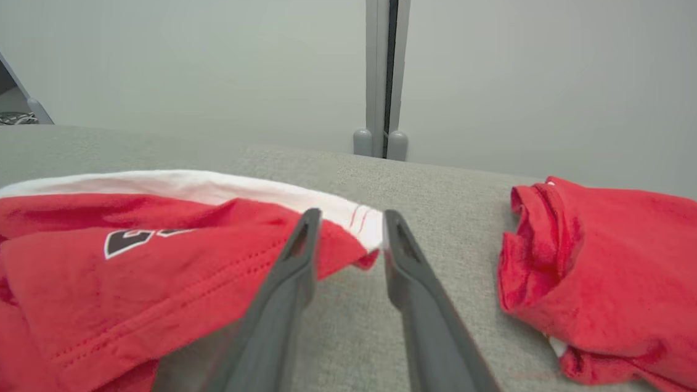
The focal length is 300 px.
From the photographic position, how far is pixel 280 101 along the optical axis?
1.990 feet

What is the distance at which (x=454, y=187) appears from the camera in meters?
0.28

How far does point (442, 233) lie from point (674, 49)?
47.3cm

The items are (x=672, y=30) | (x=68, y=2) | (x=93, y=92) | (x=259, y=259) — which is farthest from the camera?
(x=93, y=92)

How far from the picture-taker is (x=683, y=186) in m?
0.49

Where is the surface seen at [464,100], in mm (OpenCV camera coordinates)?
(199, -165, 515)

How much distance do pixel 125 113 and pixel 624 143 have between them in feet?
3.49

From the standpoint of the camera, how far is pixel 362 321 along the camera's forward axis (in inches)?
6.89

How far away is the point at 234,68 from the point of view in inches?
23.12

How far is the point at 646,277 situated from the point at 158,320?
23.7 cm

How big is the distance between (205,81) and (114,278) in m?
0.61

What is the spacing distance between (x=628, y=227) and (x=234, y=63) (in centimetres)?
62.4

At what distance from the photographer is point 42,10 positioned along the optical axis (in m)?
0.62

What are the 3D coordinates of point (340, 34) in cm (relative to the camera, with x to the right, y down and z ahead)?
(-1.3, -26.5, 49.4)

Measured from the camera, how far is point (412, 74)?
0.51 metres

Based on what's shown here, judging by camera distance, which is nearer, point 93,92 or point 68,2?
point 68,2

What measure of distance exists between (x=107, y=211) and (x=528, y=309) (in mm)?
230

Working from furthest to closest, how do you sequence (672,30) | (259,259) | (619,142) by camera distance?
(619,142) > (672,30) > (259,259)

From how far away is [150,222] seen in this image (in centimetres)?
16.9

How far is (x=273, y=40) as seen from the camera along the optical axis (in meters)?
0.53

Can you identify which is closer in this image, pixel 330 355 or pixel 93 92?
pixel 330 355

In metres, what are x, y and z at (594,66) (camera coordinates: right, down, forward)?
(0.365, -0.192, 0.430)

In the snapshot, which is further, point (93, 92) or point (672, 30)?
point (93, 92)
